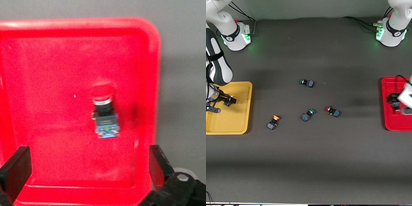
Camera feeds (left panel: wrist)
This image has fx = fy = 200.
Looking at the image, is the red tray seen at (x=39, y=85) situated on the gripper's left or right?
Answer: left
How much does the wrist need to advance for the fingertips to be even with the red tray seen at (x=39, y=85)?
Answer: 6.7in
